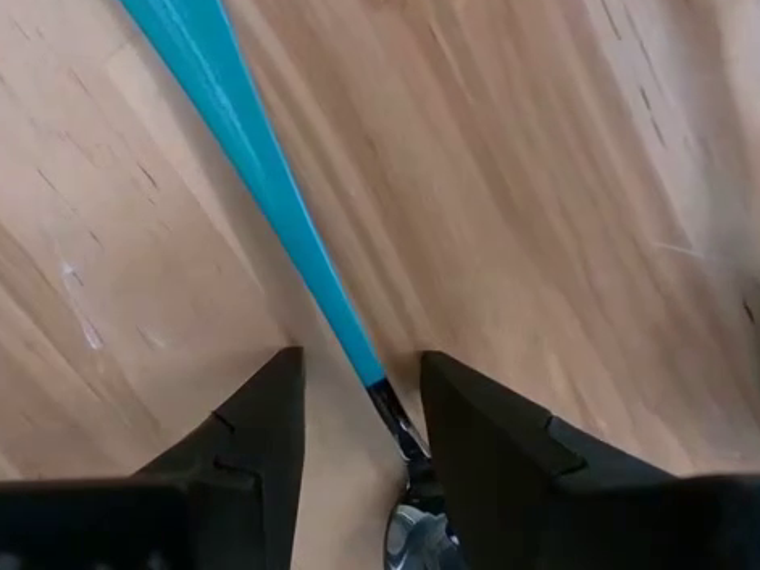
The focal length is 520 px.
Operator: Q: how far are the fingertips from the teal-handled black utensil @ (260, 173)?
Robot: 4.6 cm.
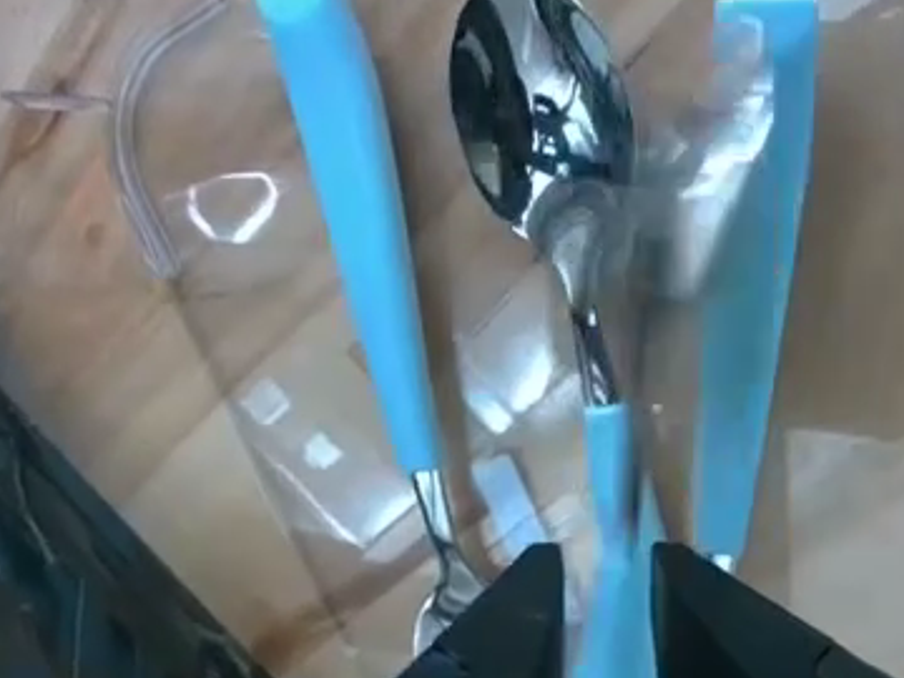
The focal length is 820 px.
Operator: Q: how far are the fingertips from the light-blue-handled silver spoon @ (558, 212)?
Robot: 5.8 cm.
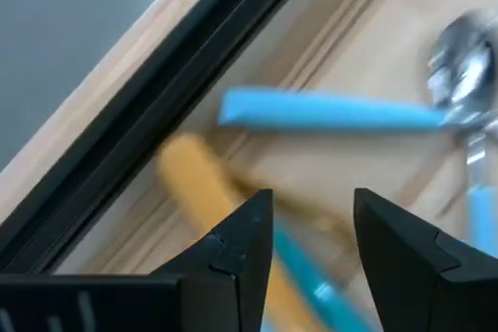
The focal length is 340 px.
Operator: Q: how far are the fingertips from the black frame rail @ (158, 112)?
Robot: 6.7 cm.
